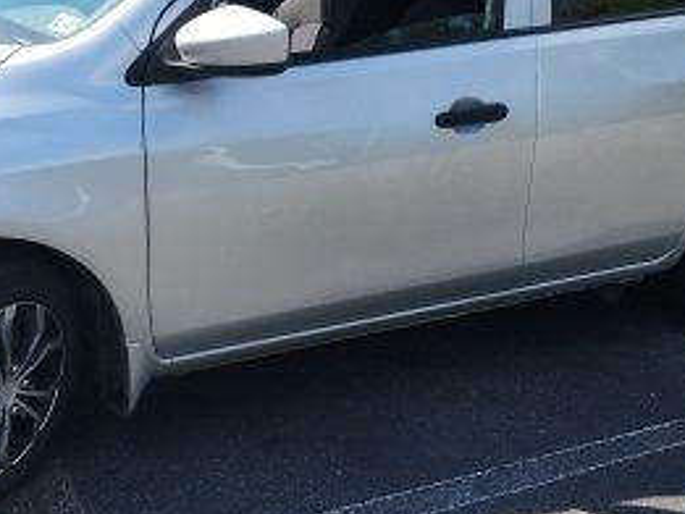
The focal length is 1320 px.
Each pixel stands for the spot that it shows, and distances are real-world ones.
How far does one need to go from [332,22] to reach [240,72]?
60 cm

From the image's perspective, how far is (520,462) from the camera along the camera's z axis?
3.87 m

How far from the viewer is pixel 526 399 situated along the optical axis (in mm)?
4288

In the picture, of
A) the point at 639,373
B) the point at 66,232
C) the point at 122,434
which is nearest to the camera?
the point at 66,232

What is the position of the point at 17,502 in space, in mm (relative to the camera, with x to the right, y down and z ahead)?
(-862, 650, 3441)

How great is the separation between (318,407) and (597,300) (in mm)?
1550

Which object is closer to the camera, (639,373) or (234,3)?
(234,3)

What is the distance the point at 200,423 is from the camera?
397cm

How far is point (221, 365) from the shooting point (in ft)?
12.8

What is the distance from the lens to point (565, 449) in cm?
397

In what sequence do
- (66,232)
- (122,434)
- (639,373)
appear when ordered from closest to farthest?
(66,232), (122,434), (639,373)

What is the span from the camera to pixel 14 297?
3236 mm

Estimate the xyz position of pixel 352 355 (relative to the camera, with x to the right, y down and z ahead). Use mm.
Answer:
(33, 337, 4519)

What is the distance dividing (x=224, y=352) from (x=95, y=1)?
102cm

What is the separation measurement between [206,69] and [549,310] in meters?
2.18

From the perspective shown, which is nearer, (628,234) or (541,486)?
(541,486)

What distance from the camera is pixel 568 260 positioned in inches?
171

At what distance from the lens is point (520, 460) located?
3.89 meters

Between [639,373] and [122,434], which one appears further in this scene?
[639,373]

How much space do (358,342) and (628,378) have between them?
92 centimetres

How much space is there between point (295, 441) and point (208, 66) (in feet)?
3.91

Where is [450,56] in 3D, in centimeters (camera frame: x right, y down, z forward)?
(31, -58, 388)

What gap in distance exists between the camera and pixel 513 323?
493 cm
